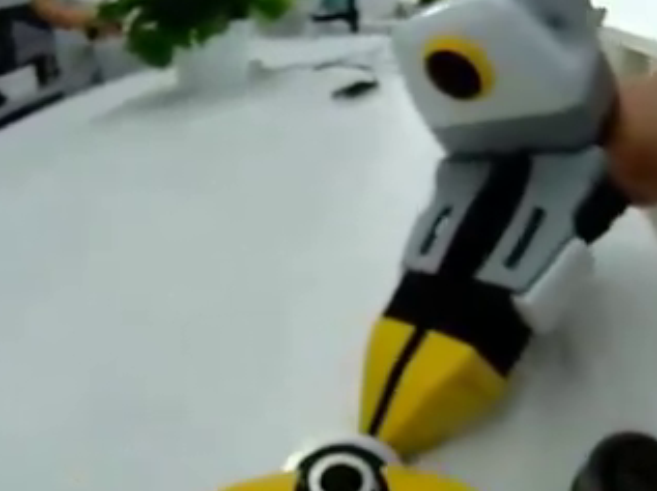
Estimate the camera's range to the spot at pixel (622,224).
10.9 inches.
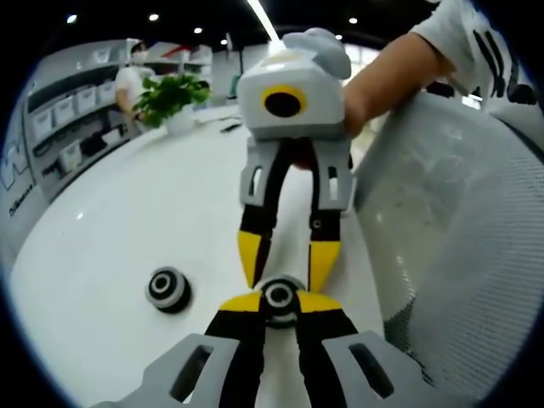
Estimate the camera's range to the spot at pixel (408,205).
6.7 inches.
